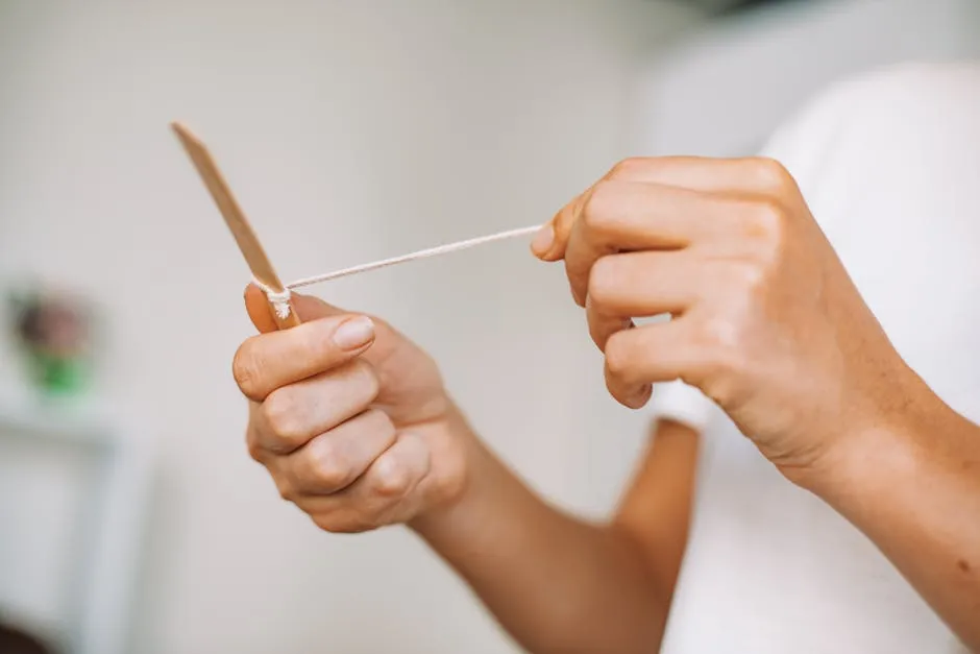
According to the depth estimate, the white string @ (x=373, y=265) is 55.4 cm from the camera.
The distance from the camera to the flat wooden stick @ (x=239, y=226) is 50.7 cm.
